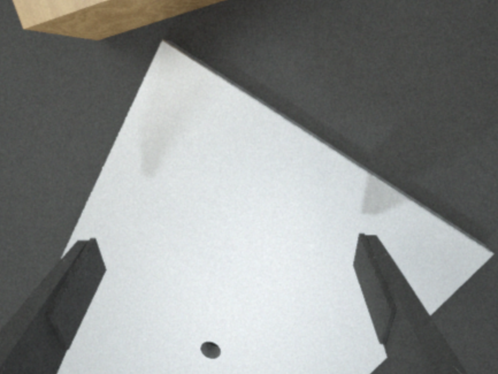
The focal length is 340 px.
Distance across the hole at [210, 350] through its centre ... 1.1 centimetres
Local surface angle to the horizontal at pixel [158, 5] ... 90 deg
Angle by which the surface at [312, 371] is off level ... 0 deg
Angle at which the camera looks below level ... 68 deg
